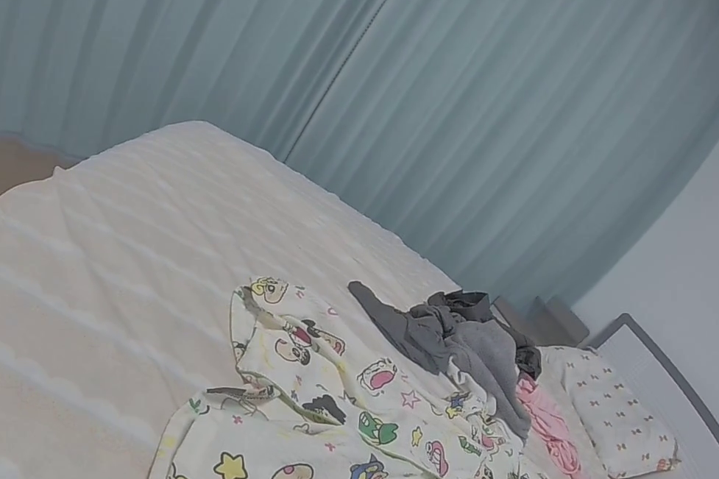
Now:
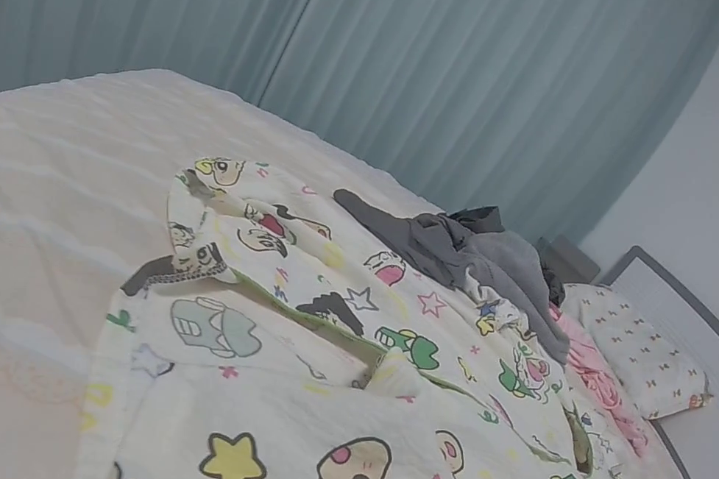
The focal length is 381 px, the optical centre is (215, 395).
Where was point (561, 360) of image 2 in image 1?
[522, 434]
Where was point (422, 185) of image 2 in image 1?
[428, 244]
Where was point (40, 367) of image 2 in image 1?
[183, 468]
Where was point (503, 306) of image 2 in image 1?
[473, 397]
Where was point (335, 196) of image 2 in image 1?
[350, 289]
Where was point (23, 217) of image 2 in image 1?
[144, 344]
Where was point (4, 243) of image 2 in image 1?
[140, 370]
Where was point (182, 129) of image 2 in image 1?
[230, 219]
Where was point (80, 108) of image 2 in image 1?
[150, 198]
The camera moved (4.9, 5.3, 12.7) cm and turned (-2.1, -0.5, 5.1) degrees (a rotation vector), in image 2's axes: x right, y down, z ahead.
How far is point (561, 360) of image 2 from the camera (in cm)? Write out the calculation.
In image 1: (522, 434)
Lens distortion: too large to triangulate
Depth by eye: about 44.5 cm
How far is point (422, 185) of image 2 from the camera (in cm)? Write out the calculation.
In image 1: (428, 244)
Lens distortion: too large to triangulate
Depth by eye: about 134.4 cm
